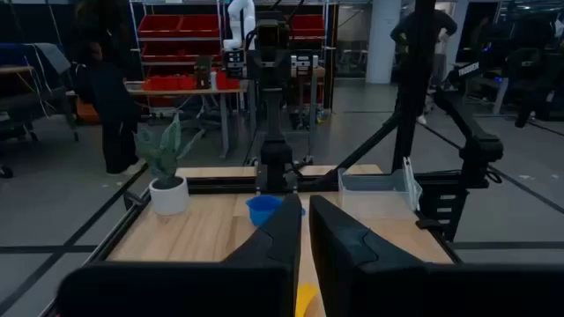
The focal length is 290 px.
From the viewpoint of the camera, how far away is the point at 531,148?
3423mm

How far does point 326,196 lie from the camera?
0.82 meters

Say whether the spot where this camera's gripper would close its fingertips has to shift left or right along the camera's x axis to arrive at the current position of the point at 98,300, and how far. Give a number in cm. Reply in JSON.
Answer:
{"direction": "left", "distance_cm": 3.4}

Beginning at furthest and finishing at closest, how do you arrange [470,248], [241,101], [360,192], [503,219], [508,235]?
[241,101] > [503,219] > [508,235] > [470,248] > [360,192]

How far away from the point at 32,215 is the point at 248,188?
222.1cm

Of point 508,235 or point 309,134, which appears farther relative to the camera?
point 309,134

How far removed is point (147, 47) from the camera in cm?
376.5

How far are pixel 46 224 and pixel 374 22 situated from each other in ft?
17.44

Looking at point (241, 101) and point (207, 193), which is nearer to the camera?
point (207, 193)

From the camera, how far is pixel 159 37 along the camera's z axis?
367.7 cm

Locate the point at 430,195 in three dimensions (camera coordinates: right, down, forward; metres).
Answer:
(0.440, 0.101, 0.852)

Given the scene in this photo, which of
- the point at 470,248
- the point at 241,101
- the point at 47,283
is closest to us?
the point at 47,283

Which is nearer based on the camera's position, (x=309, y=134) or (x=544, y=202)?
(x=544, y=202)

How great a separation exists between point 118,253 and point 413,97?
2.600ft

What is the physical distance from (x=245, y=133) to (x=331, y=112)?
167.8cm

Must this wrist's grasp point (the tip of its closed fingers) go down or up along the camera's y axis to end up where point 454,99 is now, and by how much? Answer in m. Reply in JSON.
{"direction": "up", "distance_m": 0.205}

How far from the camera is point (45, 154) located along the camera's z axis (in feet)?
10.36

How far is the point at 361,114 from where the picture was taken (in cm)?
464.3

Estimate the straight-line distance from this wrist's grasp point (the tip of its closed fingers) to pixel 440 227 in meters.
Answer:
0.69

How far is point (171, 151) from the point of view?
70.2 centimetres

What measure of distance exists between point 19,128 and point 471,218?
4753 millimetres

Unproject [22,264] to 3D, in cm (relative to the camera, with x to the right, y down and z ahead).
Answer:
(-155.3, 61.4, 168.0)

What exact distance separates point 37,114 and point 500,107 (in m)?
6.32

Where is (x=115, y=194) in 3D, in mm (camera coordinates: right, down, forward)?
(-1430, 278, 2399)

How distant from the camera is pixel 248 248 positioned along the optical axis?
0.06 metres

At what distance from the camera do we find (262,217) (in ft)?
2.25

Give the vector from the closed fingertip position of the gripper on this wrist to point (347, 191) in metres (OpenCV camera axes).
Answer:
(0.161, 0.062, 0.658)
